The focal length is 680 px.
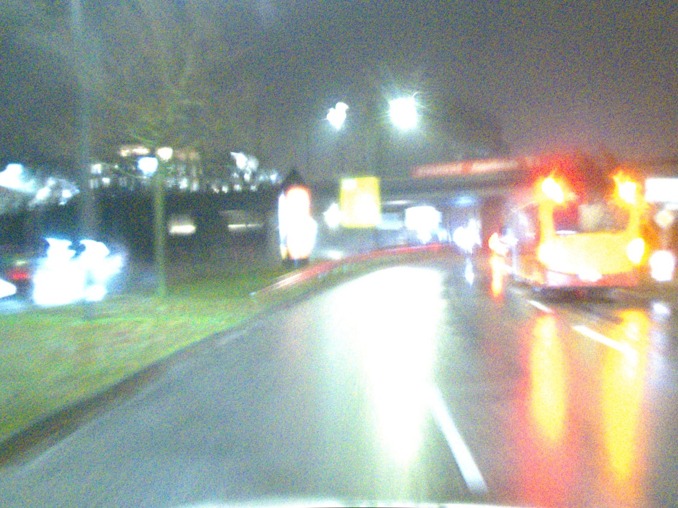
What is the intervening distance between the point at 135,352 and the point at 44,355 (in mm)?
1123

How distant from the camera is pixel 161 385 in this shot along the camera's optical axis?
7.35 m

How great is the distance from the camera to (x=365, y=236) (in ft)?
151

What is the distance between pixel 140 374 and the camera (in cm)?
757

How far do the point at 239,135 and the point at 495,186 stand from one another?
46500 millimetres

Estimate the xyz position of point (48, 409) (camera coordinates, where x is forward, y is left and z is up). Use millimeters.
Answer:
(5739, 2401, -1226)

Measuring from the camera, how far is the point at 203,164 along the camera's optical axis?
644 inches

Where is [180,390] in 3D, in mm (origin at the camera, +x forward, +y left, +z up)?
(7110, 1630, -1342)

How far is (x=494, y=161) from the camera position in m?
58.9

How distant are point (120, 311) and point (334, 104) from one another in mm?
32708

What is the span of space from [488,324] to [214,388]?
22.3 ft

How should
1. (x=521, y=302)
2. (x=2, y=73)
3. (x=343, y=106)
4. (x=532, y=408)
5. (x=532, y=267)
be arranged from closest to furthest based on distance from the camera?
(x=532, y=408)
(x=2, y=73)
(x=532, y=267)
(x=521, y=302)
(x=343, y=106)

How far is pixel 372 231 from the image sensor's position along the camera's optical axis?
1808 inches

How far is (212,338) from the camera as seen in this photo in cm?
1060

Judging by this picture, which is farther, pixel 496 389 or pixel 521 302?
pixel 521 302

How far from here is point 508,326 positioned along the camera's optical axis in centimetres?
1264

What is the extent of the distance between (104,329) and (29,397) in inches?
202

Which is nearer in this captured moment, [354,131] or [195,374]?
[195,374]

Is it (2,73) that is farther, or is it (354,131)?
(354,131)

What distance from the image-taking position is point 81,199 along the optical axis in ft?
41.0

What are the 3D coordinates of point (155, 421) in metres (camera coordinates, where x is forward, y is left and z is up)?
(6.04, 1.60, -1.39)

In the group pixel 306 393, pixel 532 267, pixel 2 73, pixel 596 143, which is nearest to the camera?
pixel 306 393

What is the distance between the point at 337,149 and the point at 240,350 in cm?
3687
